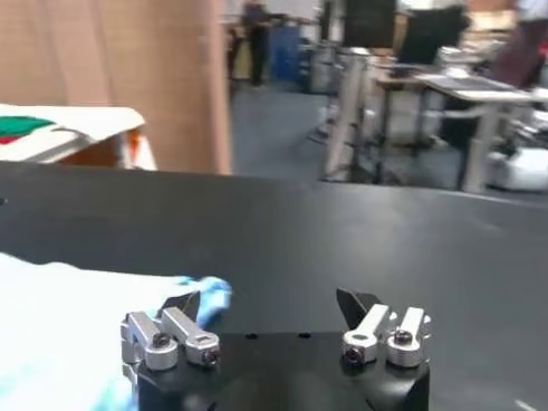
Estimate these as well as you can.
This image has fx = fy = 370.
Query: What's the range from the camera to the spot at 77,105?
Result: Looks like 1.98 m.
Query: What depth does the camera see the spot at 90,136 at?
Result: Roughly 1.02 m from the viewpoint.
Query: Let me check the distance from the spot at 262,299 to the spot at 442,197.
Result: 0.35 m
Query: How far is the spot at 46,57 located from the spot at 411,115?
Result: Somewhere around 3.38 m.
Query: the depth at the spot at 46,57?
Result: 1.99 m, roughly.
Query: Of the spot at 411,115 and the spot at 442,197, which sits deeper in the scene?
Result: The spot at 411,115 is further away.
